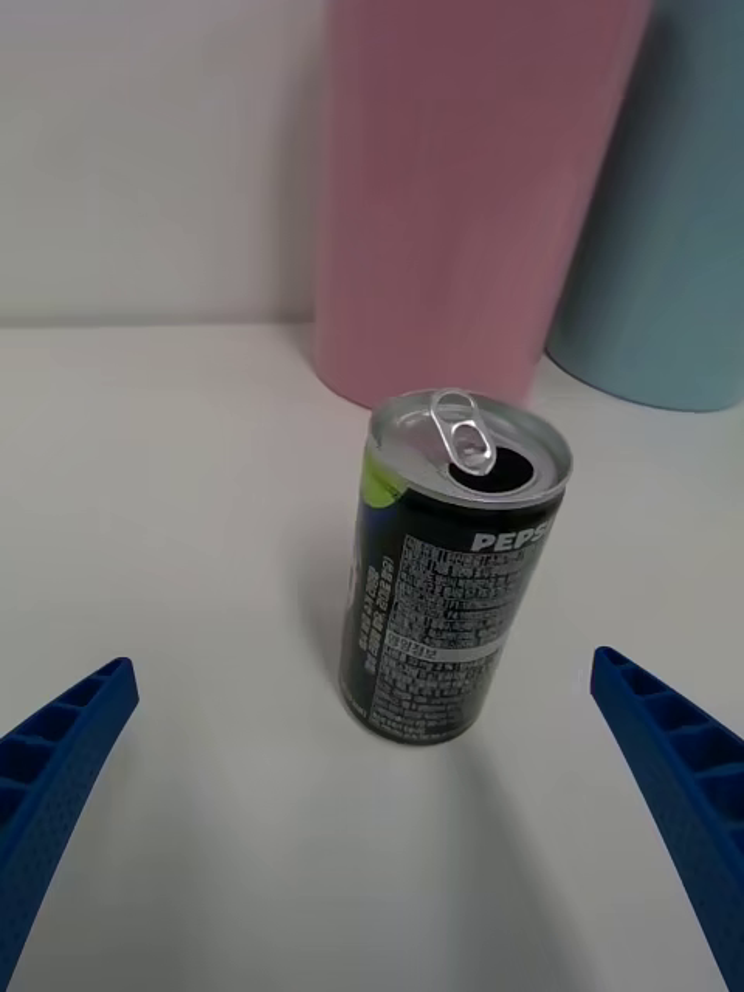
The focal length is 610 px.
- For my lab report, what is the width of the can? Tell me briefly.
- Looks like 47 millimeters.
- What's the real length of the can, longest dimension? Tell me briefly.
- About 111 millimeters, I think.
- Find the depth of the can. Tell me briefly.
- Close to 139 millimeters.
